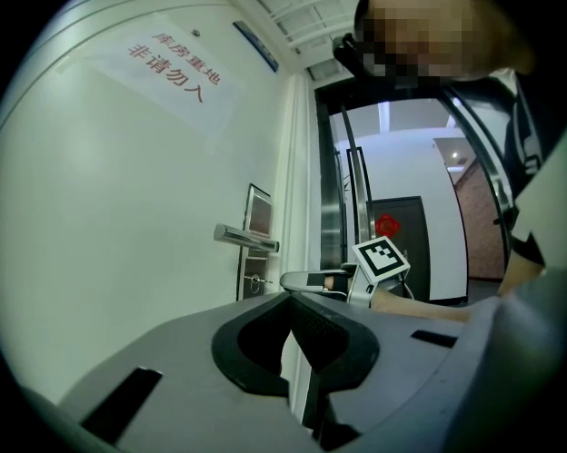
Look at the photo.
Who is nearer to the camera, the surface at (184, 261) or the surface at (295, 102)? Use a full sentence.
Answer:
Looking at the surface at (184, 261) and the surface at (295, 102), the camera sits closer to the surface at (184, 261).
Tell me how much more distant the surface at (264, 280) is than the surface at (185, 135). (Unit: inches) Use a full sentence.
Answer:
Subtracting the depth of the surface at (185, 135) from that of the surface at (264, 280) gives 4.8 in.
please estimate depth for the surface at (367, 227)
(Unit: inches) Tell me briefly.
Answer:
The surface at (367, 227) is at a depth of 22.3 in.
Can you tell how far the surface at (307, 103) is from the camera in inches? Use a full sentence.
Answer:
From the lens, the surface at (307, 103) is about 22.1 in away.
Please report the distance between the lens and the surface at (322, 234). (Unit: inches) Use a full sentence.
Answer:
The photo places the surface at (322, 234) at a depth of 26.6 in.
